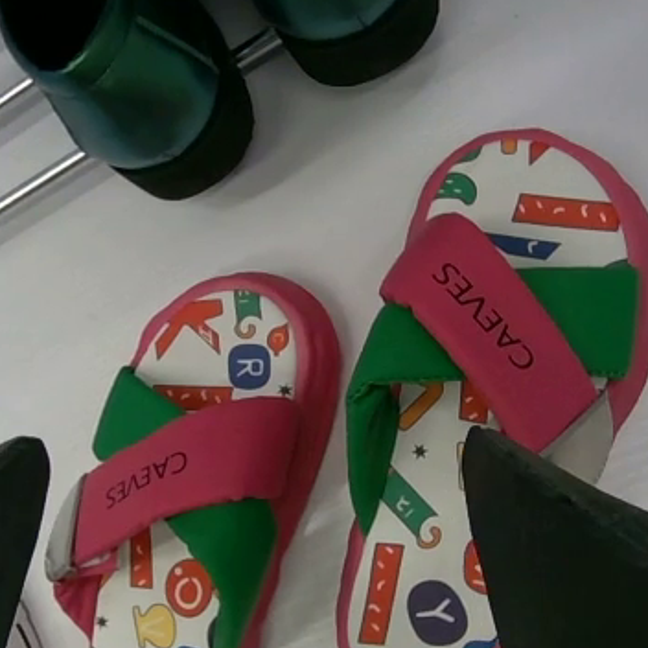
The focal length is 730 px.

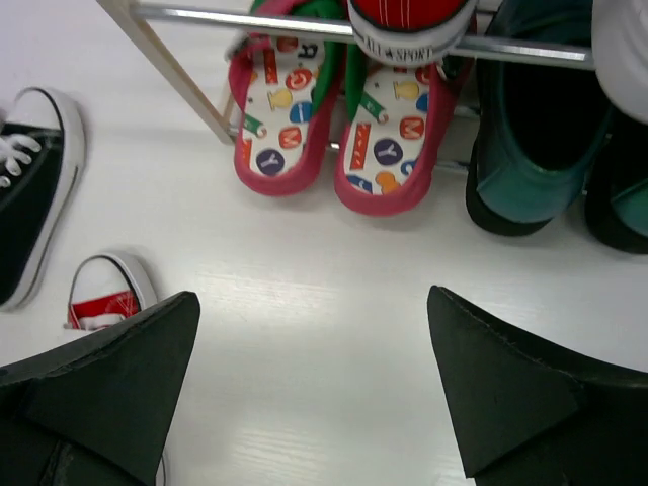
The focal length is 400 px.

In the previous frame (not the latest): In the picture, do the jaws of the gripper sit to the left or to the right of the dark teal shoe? right
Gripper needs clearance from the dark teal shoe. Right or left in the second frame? left
